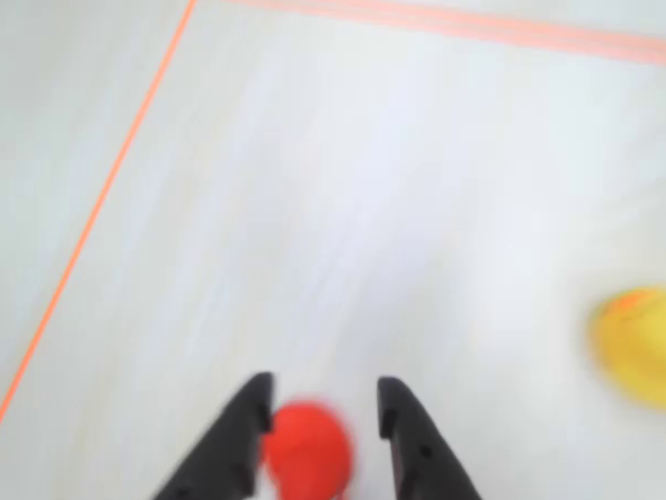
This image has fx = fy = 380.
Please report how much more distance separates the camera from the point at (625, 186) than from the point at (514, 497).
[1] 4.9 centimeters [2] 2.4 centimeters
[1]
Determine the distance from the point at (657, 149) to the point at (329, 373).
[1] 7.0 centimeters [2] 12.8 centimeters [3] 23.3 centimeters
[3]
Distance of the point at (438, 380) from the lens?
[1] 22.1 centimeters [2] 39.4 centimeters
[1]
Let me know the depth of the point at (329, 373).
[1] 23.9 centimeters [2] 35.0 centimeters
[1]
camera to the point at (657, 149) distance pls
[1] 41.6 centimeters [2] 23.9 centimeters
[2]
